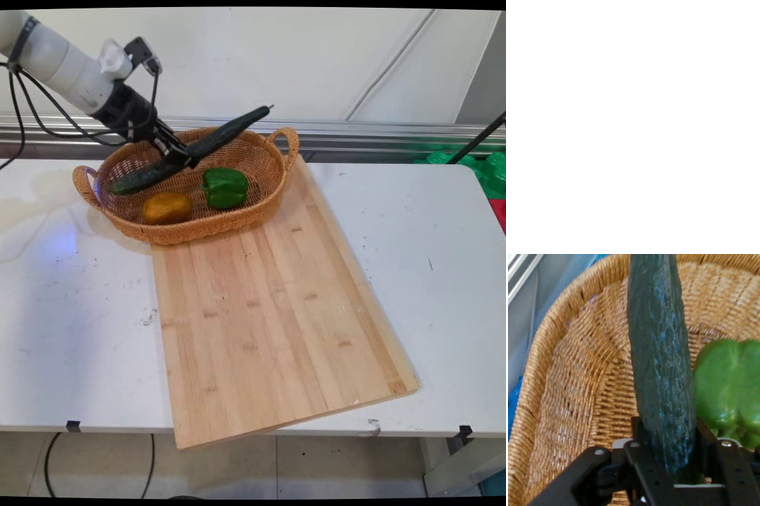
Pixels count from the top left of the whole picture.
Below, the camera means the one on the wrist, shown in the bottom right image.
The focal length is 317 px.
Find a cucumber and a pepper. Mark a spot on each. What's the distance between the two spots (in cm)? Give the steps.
Cucumber: pixel (661, 359), depth ≈ 14.5 cm
Pepper: pixel (737, 390), depth ≈ 22.1 cm
Offset across the image ≈ 6.7 cm
Depth offset = 22.1 - 14.5 = 7.6 cm
Distance = √(offset across the image² + depth offset²) = √(6.7² + 7.6²) = 10.1 cm
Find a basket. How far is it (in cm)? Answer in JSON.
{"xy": [561, 412], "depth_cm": 26.3}
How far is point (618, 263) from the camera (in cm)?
25.5
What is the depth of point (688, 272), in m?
0.287
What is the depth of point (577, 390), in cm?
27.4
